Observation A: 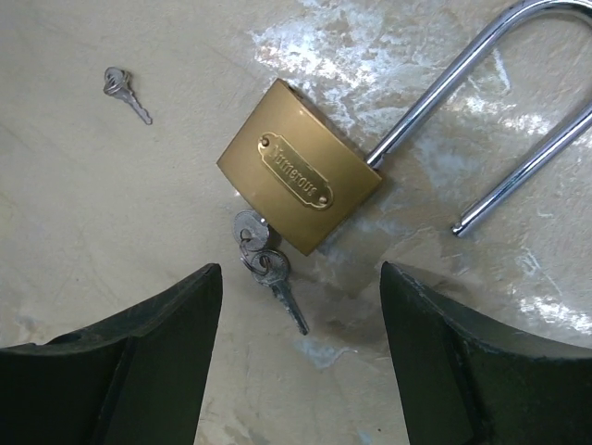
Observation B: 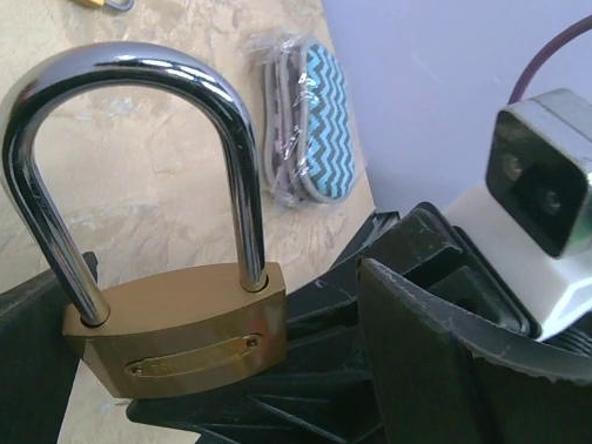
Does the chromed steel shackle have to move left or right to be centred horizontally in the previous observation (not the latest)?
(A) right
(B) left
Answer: (B) left
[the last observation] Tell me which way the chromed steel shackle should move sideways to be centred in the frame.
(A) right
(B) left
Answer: (A) right
